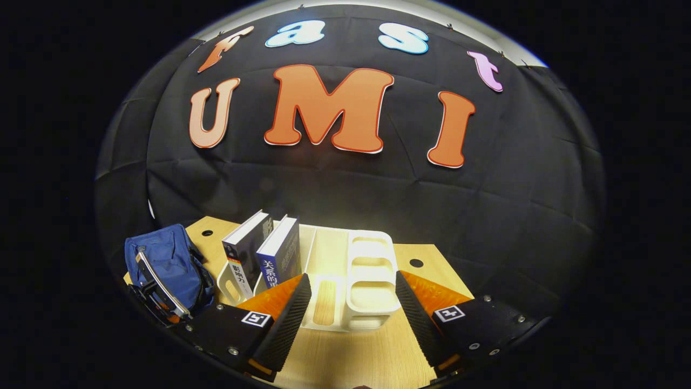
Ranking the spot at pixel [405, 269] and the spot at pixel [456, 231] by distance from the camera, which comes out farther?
The spot at pixel [456, 231].

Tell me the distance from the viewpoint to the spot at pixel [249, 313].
6.4 centimetres.

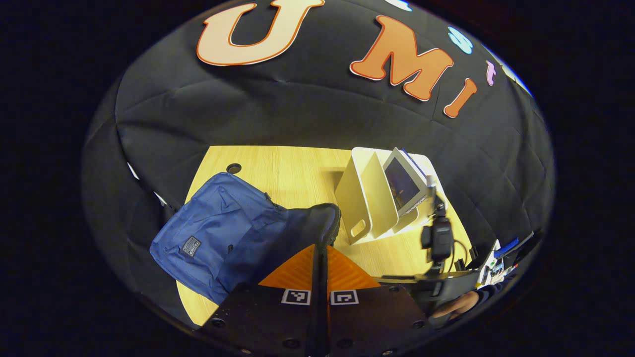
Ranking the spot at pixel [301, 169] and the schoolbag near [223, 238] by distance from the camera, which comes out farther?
The spot at pixel [301, 169].

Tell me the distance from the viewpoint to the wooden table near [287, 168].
57.0 centimetres.

